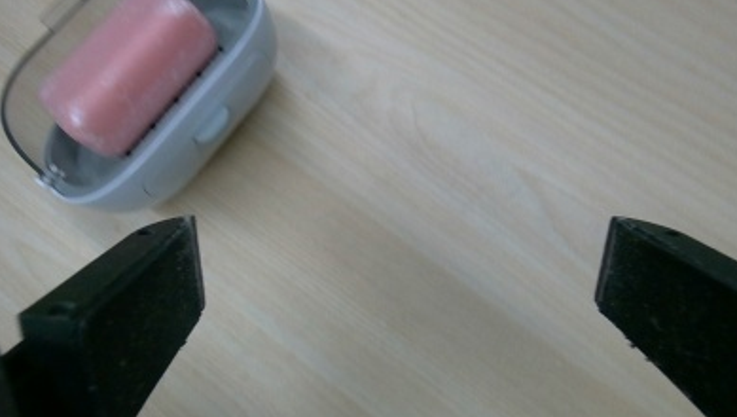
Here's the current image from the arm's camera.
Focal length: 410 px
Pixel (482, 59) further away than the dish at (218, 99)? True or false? True.
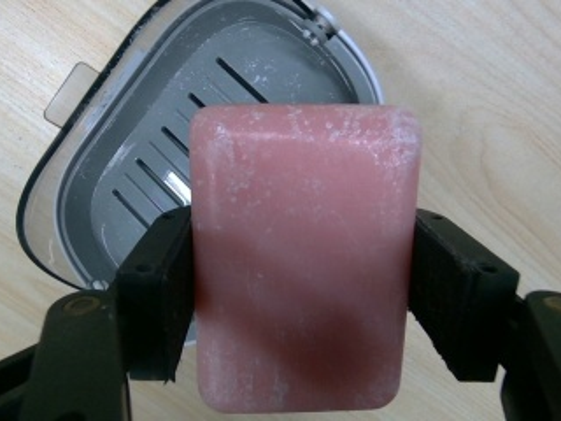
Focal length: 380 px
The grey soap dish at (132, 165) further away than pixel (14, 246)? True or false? False.
